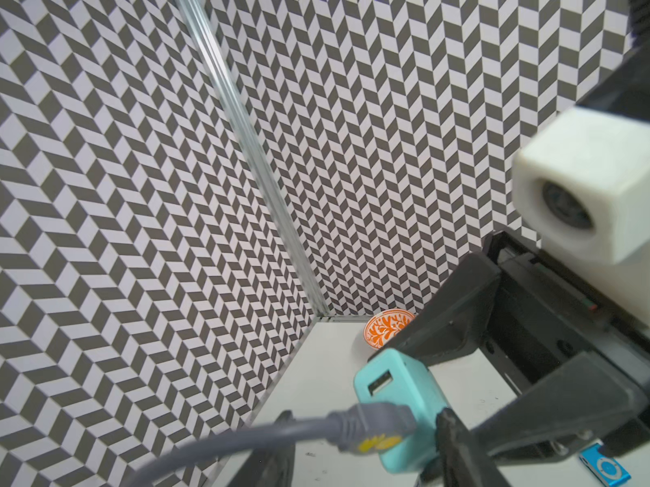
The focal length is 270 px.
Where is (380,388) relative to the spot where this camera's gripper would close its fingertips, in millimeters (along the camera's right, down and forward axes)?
(13, 0, 18)

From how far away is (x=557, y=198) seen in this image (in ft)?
0.228

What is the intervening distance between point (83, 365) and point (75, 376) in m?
0.013

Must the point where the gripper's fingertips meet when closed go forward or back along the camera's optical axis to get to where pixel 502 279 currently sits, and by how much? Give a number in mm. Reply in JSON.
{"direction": "forward", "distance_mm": 33}

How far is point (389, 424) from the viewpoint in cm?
8.2

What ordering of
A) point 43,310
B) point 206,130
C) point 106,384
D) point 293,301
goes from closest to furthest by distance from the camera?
1. point 43,310
2. point 106,384
3. point 206,130
4. point 293,301

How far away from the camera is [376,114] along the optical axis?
1.668 ft

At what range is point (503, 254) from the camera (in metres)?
0.137

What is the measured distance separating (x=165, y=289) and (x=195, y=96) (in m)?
0.339

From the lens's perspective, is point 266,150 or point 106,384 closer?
point 106,384

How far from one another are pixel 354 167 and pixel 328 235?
0.585ft

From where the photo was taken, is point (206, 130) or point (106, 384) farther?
point (206, 130)

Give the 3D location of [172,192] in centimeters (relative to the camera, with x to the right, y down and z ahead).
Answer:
(-25.3, -7.7, 49.9)

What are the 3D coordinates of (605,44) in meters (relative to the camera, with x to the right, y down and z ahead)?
(0.361, -0.241, 0.330)

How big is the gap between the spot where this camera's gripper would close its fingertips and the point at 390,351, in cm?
3.0

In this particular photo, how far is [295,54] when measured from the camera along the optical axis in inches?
20.87

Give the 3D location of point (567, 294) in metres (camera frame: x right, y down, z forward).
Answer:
(0.102, 0.020, 0.103)

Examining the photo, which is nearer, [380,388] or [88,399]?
[380,388]

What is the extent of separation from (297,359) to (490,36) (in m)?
0.665

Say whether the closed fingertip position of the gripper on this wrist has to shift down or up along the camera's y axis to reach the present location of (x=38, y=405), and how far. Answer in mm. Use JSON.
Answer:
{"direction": "down", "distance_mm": 121}

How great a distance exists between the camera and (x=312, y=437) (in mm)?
70

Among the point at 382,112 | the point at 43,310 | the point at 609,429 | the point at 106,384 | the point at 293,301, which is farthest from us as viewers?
the point at 293,301

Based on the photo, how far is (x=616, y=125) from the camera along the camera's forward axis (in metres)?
0.060

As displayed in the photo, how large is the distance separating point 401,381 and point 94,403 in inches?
18.08

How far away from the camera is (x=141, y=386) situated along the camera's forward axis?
0.427m

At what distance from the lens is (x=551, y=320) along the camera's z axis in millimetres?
104

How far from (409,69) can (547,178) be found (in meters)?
0.463
